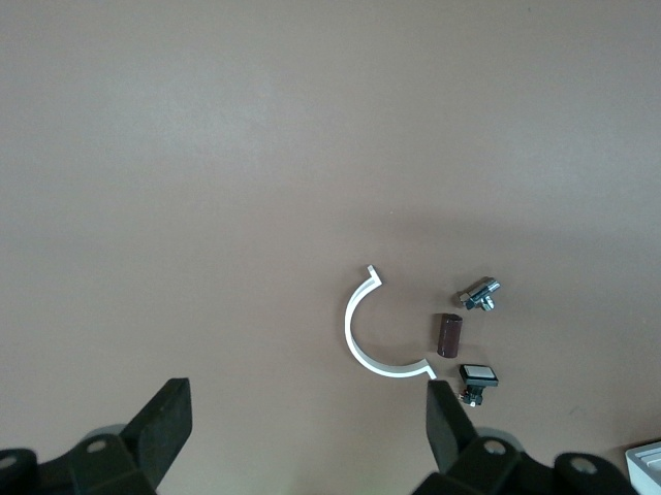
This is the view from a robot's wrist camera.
<question>Please tell me whether the point at column 146, row 409 or the point at column 576, row 317 is farther from the camera.
a. the point at column 576, row 317 b. the point at column 146, row 409</question>
<answer>a. the point at column 576, row 317</answer>
<question>dist the point at column 576, row 317 to the point at column 583, row 125?
a. 28.4cm b. 56.6cm</question>
<answer>a. 28.4cm</answer>
<question>Estimate the distance that separates the point at column 146, row 409 and the point at column 497, row 114.
a. 95.9cm b. 163.0cm c. 56.4cm d. 33.2cm</question>
<answer>c. 56.4cm</answer>
